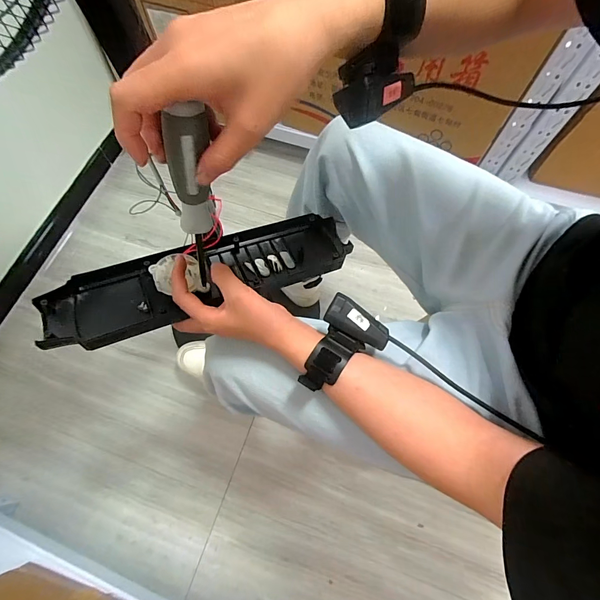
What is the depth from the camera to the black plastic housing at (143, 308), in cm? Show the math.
Opposite edges: (42, 329), (352, 244)
True size parallel to the image plane ≈ 38.8 cm
Apparent size = √((352 - 42)² + (329 - 244)²) = 321 px
Focal length ≈ 350 px
Depth = focal length · true size / apparent size = 350 · 38.8 / 321 = 42.3 cm
